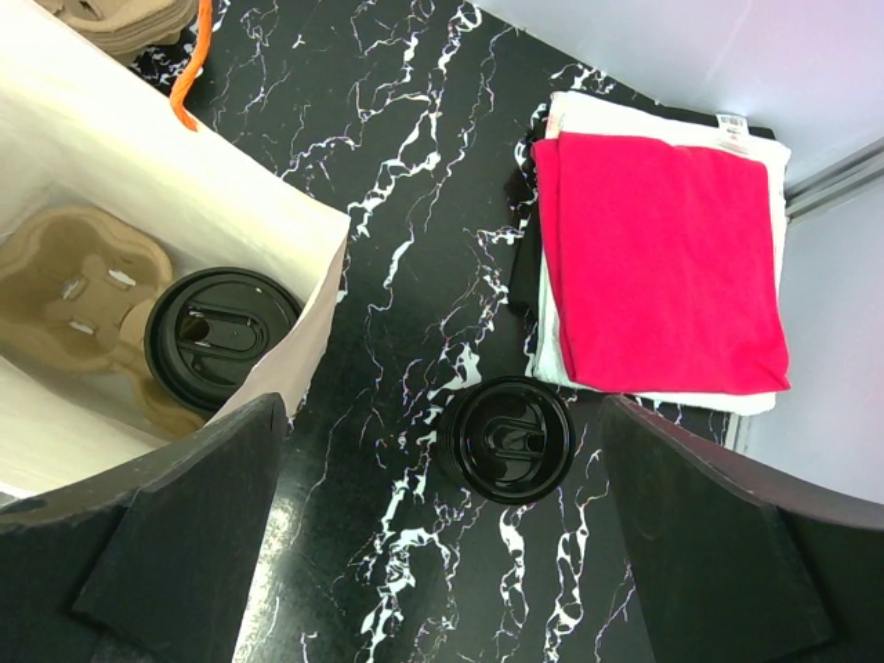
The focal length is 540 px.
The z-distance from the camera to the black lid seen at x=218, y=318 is 30 cm.
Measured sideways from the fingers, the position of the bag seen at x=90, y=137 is 16 cm left.
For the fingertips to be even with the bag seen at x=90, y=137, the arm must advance 14 cm.
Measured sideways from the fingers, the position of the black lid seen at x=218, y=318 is 12 cm left.
